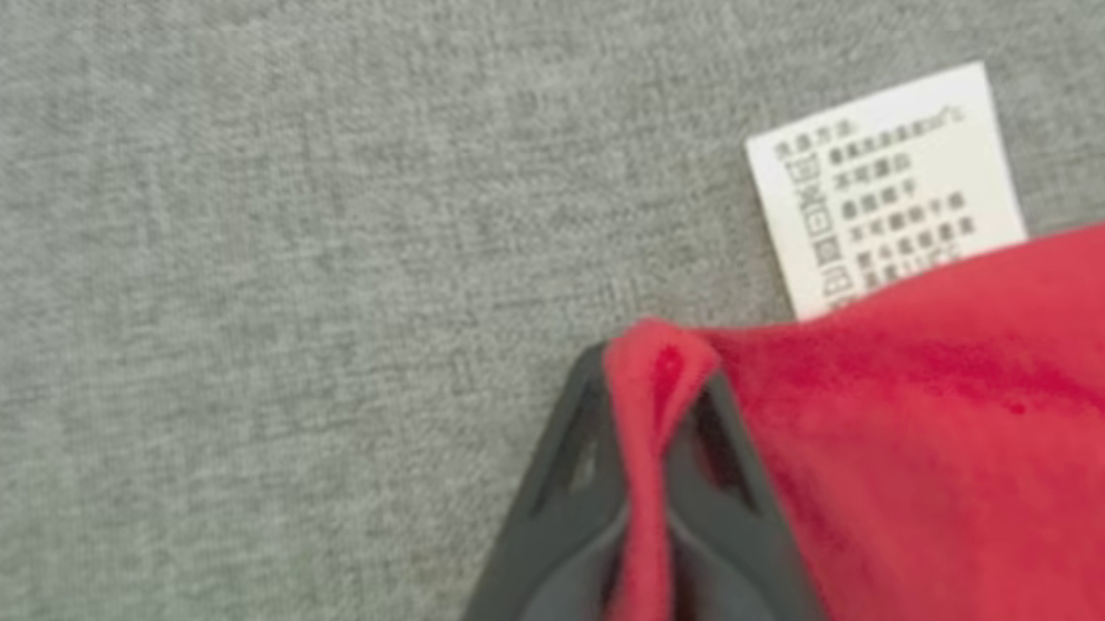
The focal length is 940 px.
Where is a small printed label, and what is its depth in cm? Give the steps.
Pixel: (885, 183)
Endpoints: (771, 230), (1003, 151)
Span in the image = √((1003 - 771)² + (230 - 151)²) = 245 px
True span ≈ 2.6 cm
Distance from the camera = focal length · true span / span in the image = 940 · 2.6 / 245 = 10.0 cm
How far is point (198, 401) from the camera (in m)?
0.095
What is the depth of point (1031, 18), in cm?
10.4
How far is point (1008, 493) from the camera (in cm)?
9.1
